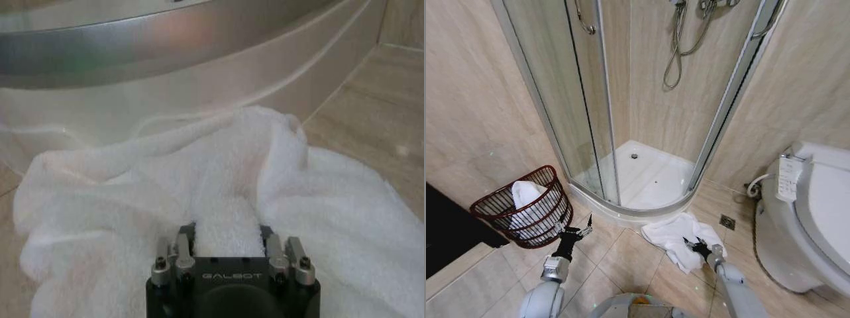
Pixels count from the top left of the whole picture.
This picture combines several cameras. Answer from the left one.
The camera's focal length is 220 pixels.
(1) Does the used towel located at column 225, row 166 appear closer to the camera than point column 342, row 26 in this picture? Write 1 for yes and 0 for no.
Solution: 1
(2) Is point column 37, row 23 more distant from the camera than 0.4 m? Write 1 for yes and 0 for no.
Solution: 1
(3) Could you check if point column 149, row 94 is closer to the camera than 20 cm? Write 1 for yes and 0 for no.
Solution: 0
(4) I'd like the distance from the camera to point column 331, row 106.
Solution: About 47.6 cm.
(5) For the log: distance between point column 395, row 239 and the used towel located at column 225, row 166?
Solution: About 16.3 cm.
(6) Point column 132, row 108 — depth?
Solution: Its depth is about 34.1 cm.
